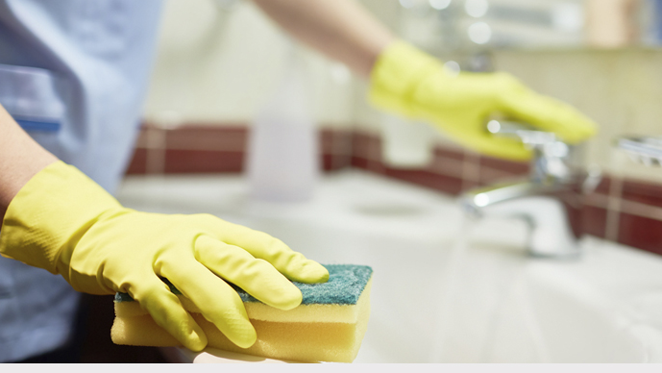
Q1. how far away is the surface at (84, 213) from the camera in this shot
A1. Approximately 22.5 in.

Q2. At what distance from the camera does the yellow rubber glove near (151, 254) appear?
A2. Approximately 20.9 in.

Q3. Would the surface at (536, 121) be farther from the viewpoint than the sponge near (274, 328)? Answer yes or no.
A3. Yes.

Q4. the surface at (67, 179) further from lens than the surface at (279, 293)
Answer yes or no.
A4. Yes.

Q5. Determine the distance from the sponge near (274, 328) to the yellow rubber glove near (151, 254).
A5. Approximately 4.1 in.

